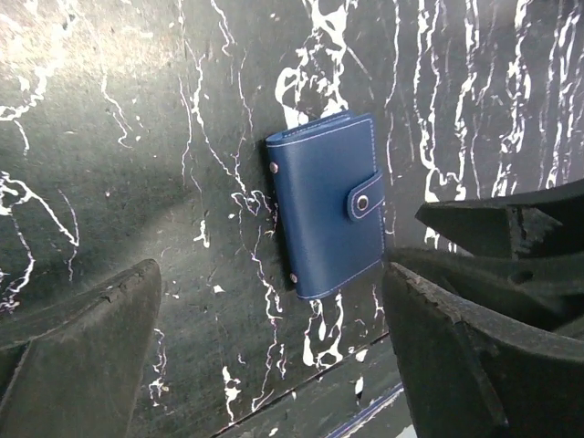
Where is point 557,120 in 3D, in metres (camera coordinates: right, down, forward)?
(0.318, -0.118, 0.483)

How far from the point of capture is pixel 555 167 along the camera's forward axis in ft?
1.661

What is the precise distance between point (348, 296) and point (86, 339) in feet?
0.758

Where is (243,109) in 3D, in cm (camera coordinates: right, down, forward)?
(-2.7, -6.0, 21.4)

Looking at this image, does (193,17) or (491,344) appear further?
(193,17)

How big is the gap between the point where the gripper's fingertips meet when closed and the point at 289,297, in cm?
11.8

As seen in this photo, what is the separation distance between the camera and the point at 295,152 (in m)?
0.218

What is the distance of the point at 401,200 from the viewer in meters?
0.319

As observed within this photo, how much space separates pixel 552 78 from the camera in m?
0.449

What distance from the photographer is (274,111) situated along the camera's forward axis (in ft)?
0.743

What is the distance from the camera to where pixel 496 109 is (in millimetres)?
386

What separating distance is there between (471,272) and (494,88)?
256mm

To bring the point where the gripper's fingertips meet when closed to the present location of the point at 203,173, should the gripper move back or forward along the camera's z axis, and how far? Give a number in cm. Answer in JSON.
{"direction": "forward", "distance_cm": 5.7}

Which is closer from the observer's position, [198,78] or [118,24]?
[118,24]

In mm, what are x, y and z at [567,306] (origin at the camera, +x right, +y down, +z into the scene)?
(111, 35, 162)

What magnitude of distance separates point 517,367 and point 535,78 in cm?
45.2

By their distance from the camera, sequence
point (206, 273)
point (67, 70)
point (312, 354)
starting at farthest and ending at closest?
1. point (312, 354)
2. point (206, 273)
3. point (67, 70)

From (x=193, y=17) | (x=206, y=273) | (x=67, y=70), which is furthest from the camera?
(x=206, y=273)

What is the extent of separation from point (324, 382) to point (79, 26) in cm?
27.7

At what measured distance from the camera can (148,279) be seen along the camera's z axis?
0.134 m

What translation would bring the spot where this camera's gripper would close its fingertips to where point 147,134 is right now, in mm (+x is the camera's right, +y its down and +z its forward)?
(-60, -59, 35)

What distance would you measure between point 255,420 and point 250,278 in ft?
0.344

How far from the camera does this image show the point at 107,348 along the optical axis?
10.0cm

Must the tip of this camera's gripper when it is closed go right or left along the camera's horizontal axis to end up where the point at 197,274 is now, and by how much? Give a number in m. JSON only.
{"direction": "left", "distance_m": 0.044}

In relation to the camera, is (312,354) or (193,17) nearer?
(193,17)

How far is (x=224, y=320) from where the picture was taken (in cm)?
23.2
